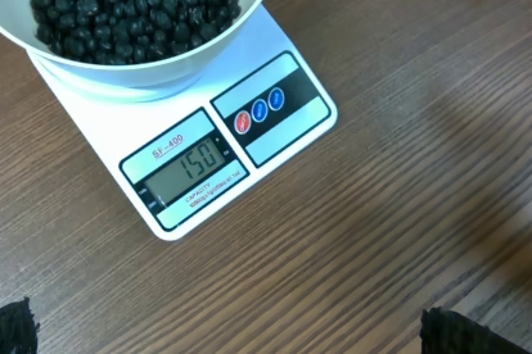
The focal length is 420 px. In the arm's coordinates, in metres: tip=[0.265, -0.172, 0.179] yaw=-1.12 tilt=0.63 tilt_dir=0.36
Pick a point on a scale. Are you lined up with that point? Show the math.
Scale: pixel (279, 128)
Going straight down, the gripper lands at: (217, 278)
Error right in the picture ≈ 0.040 m
Error up in the picture ≈ 0.101 m
Picture right, in the arm's axes = (cos(yaw), sin(yaw)) = (cos(-1.12), sin(-1.12)) = (0.436, -0.900)
Picture up, in the arm's axes = (-sin(yaw), cos(yaw)) = (0.900, 0.436)
Move = error right × picture right + error up × picture up = 0.040 × (0.436, -0.900) + 0.101 × (0.900, 0.436) = (0.108, 0.008) m
New position = tip + move = (0.265, -0.172) + (0.108, 0.008) = (0.373, -0.164) m
Length of the move = √(0.108² + 0.008²) = 0.108 m
Lined up (within 0.02 m)? 0.108 ≥ 0.02, so no
